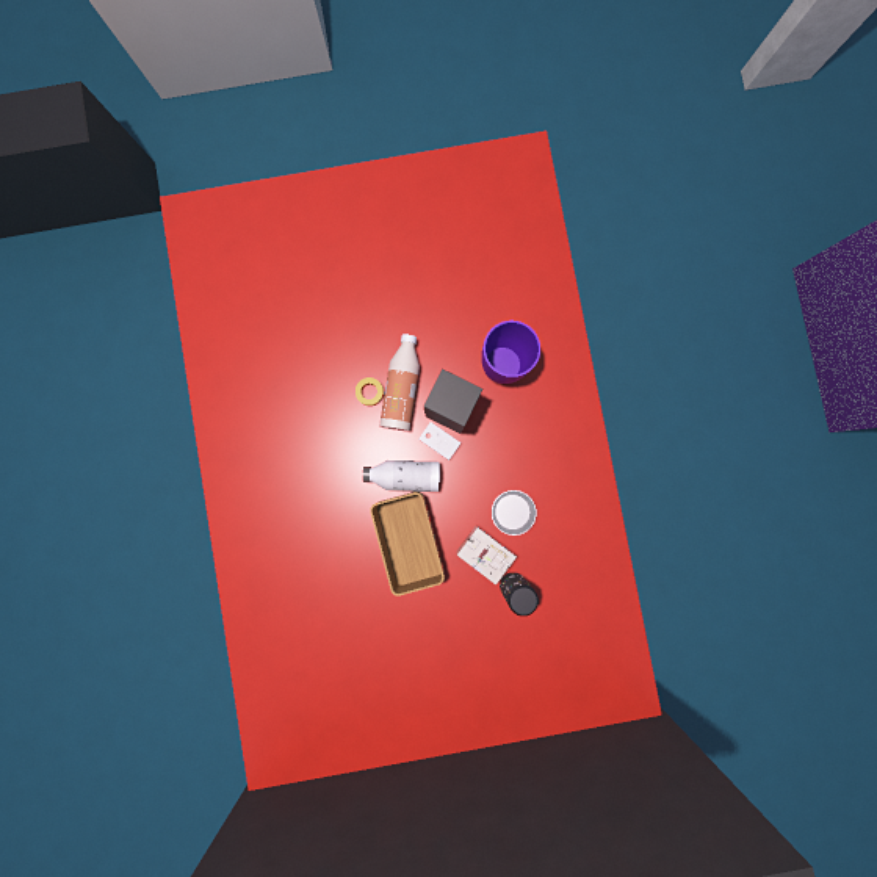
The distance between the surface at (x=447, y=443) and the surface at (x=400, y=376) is 16.2 centimeters.
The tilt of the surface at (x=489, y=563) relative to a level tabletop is 0 degrees.
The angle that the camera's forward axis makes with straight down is 4 degrees.
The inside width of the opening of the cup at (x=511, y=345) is 9.2 centimeters.
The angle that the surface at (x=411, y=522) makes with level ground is 0 degrees.
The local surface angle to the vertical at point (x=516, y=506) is 89 degrees.
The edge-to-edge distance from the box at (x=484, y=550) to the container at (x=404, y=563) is 3.2 centimeters.
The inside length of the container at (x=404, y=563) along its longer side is 16.5 centimeters.
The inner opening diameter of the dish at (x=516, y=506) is 8.3 centimeters.
